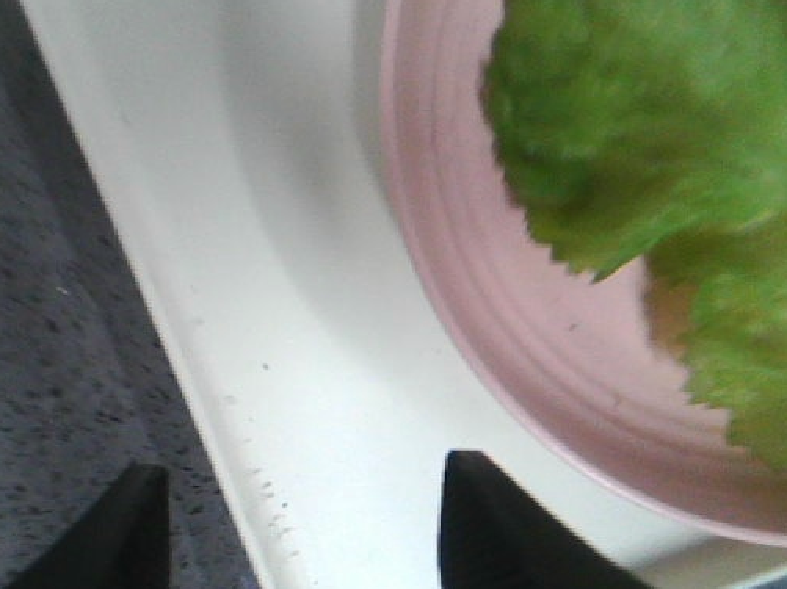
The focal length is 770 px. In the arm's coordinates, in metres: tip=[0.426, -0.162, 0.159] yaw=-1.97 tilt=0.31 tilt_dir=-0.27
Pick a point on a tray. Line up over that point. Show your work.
Tray: at (218, 93)
Going straight down, the gripper lands at: (307, 398)
Gap right in the picture: about -0.026 m
Gap up in the picture: about 0.082 m
Picture right, in the arm's axes = (cos(yaw), sin(yaw)) = (cos(-1.97), sin(-1.97)) = (-0.389, -0.921)
Picture up, in the arm's axes = (-sin(yaw), cos(yaw)) = (0.921, -0.389)
Move = gap right * picture right + gap up * picture up = -0.026 * (-0.389, -0.921) + 0.082 * (0.921, -0.389) = (0.086, -0.008) m
New position = tip + move = (0.426, -0.162) + (0.086, -0.008) = (0.512, -0.170) m
Distance to move = sqrt(0.086^2 + (-0.008)^2) = 0.086 m
Lined up before the move (within 0.02 m)? 0.086 >= 0.02, so no
